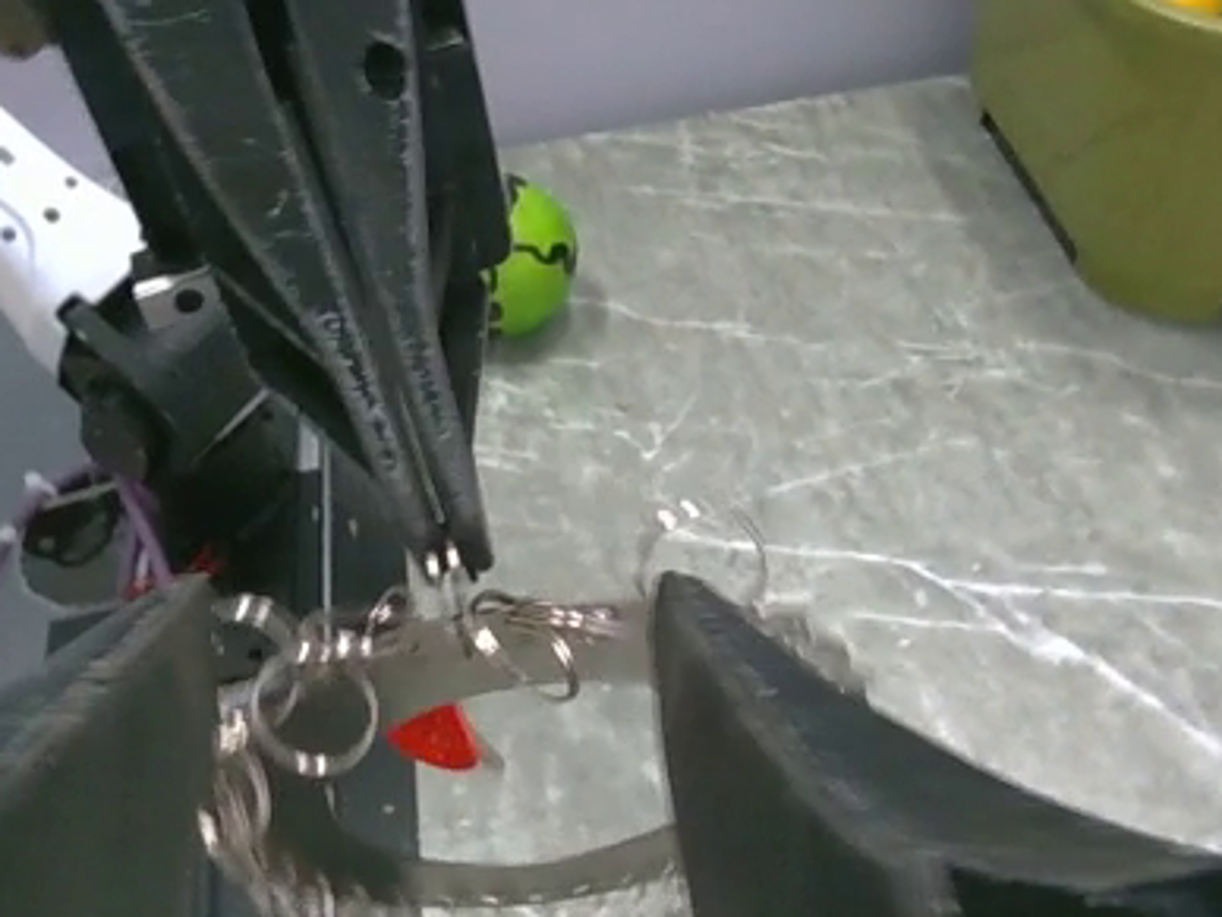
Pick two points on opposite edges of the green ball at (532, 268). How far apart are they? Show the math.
Real size ≈ 7.2 cm
Edges: (519, 336), (548, 194)
Size in pixels = √((548 - 519)² + (336 - 194)²) = 145 px
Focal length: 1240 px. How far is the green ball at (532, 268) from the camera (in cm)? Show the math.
Distance from the camera = focal length · real size / size in pixels = 1240 · 7.2 / 145 = 61.6 cm
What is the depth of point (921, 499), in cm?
55.0
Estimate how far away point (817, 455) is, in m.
0.574
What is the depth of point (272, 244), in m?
0.199
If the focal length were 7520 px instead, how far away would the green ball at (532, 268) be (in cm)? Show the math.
Distance from the camera = focal length · real size / size in pixels = 7520 · 7.2 / 145 = 373.4 cm
